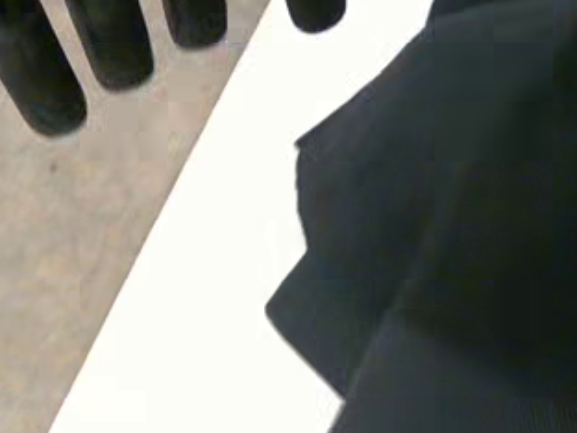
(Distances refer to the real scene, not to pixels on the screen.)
From the spot at pixel (12, 202) to the spot at pixel (226, 215) it is 8 inches.
Relative to the camera, the spot at pixel (69, 213) sits at a depth of 25 inches.
The spot at pixel (56, 206) is at a depth of 25 inches.
From the viewpoint, the spot at pixel (34, 295) is farther than the spot at pixel (307, 60) by approximately 3 inches.
The estimated distance from the spot at pixel (307, 60) to the spot at pixel (56, 206) is 10 inches.
The z-distance from the camera to the spot at pixel (148, 306) is 23 inches.
